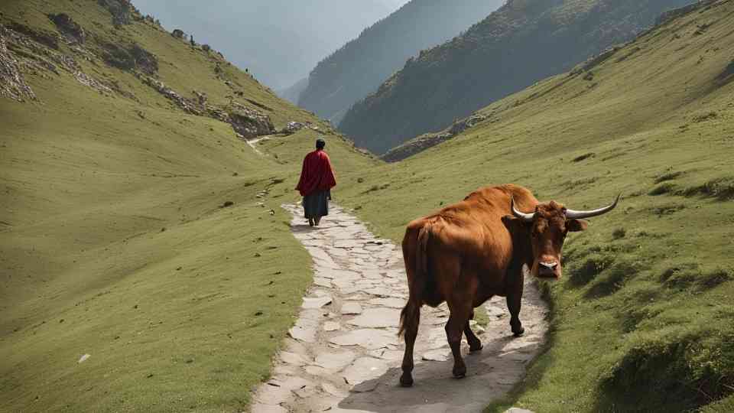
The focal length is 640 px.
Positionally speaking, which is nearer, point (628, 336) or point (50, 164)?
point (628, 336)

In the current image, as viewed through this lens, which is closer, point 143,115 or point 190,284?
point 190,284

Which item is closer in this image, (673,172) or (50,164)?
(673,172)

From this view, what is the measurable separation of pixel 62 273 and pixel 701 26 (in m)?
63.4

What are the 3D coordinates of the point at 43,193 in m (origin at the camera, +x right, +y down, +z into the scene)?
(-21.55, -0.84, 42.41)

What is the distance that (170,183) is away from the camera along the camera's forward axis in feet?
165

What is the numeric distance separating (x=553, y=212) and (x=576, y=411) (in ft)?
11.3

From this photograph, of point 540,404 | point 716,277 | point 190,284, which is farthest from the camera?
point 190,284

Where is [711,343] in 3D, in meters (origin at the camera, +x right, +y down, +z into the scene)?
(3.88, 1.55, 7.17)

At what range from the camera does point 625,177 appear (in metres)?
22.0

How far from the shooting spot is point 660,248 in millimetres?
12133

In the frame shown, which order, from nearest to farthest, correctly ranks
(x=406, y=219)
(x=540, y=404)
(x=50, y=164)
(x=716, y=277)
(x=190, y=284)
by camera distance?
(x=540, y=404) → (x=716, y=277) → (x=190, y=284) → (x=406, y=219) → (x=50, y=164)

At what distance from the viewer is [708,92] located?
1409 inches

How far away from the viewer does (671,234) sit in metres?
12.9

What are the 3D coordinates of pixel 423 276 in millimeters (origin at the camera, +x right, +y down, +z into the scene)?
(840, 1031, 9367)

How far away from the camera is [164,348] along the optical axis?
12031 millimetres

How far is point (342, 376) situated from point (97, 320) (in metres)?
10.3

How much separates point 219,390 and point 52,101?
6821cm

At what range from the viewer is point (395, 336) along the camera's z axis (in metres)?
12.1

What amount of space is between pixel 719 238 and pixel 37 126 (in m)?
61.0

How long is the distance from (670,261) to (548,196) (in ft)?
39.1

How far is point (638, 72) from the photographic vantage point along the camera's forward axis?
58531 mm

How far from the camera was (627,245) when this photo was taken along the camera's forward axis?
42.7 ft
